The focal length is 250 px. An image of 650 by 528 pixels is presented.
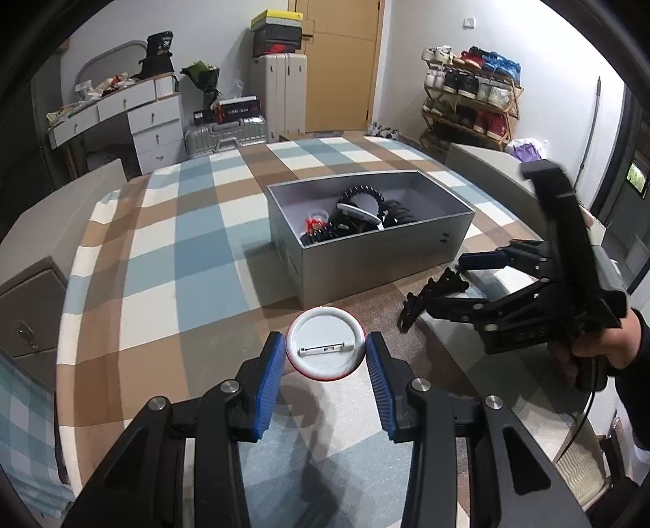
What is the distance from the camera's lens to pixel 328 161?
431mm

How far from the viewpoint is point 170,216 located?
0.290 meters

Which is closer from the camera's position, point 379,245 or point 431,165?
point 379,245

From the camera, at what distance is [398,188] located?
0.280 metres

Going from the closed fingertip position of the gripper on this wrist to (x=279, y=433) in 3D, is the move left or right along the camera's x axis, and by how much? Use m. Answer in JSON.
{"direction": "left", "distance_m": 0.029}

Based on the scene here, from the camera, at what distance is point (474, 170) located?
1.501ft

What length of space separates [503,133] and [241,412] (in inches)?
65.66

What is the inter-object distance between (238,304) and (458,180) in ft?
1.575

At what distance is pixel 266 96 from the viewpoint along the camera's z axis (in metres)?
1.249

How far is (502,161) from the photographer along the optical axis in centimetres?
48.2

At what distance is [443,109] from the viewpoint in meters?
1.258

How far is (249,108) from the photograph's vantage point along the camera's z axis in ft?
3.675

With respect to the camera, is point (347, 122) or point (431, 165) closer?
point (431, 165)

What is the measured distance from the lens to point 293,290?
0.216m

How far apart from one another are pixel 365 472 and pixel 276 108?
175.2 centimetres

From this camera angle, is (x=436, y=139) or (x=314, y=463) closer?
(x=314, y=463)

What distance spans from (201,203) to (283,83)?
57.16 inches

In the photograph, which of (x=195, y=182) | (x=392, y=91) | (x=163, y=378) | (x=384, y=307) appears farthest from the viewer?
(x=392, y=91)

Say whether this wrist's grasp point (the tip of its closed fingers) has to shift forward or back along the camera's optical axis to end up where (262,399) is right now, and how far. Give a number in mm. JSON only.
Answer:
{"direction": "back", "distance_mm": 57}

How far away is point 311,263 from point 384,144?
20.52 inches

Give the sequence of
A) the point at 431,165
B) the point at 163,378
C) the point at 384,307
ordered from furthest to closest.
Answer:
the point at 431,165 → the point at 384,307 → the point at 163,378

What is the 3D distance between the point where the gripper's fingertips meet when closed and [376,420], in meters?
0.069

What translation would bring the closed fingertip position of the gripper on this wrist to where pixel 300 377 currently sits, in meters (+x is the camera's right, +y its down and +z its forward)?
(-0.017, 0.034, 0.032)

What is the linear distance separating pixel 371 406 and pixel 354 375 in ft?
0.084

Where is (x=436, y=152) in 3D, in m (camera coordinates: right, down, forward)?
(0.790, -0.898, 1.499)

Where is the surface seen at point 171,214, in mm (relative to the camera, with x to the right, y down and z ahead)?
(-214, -88, 293)

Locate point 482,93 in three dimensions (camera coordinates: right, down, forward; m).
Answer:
(0.919, -1.082, 0.940)
